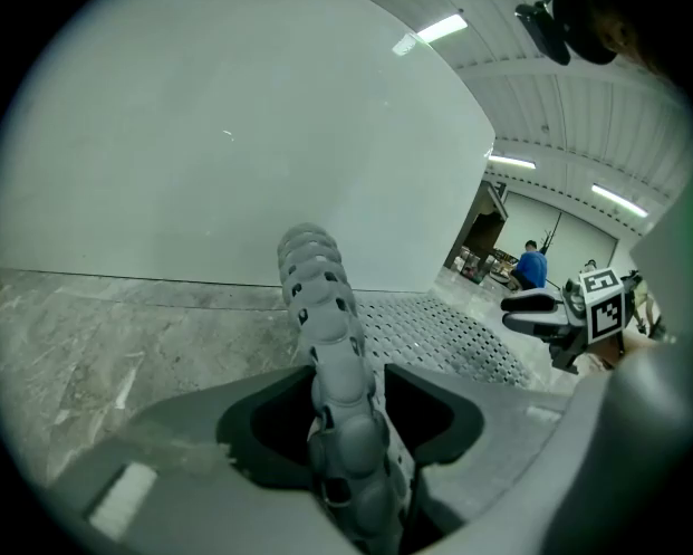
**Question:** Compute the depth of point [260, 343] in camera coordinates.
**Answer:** roughly 17.0 centimetres

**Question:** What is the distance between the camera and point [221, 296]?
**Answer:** roughly 21.5 centimetres

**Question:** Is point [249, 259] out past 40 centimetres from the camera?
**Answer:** no

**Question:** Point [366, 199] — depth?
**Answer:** roughly 28.1 centimetres

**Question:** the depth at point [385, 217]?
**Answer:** roughly 32.0 centimetres

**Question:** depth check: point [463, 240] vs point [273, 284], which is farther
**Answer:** point [463, 240]

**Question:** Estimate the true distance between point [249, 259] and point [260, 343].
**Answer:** roughly 13.8 centimetres

